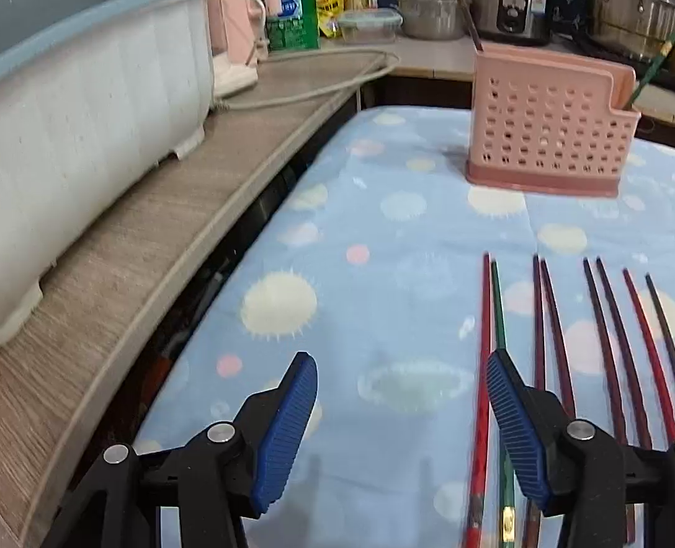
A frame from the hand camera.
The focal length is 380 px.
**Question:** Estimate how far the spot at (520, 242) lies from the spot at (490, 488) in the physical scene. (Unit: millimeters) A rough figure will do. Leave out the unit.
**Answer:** 219

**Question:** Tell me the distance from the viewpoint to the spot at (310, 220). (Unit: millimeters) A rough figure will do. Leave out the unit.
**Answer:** 373

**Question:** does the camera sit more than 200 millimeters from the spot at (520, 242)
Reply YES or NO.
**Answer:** YES

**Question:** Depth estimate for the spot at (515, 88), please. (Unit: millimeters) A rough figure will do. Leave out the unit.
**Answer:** 302

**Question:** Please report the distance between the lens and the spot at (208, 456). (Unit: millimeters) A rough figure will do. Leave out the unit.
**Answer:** 72

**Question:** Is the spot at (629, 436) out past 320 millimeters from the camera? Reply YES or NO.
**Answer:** NO

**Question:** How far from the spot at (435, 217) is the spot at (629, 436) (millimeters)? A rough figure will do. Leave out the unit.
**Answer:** 258

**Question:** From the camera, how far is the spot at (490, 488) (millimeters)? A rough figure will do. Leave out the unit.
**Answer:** 182

